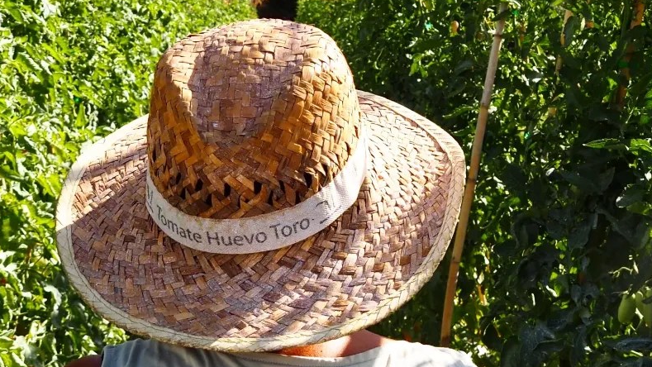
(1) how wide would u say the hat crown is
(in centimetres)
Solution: 15.9
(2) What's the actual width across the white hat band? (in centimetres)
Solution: 2.9
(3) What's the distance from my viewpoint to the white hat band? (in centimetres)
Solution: 112.6
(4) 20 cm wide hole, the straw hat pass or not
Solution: no
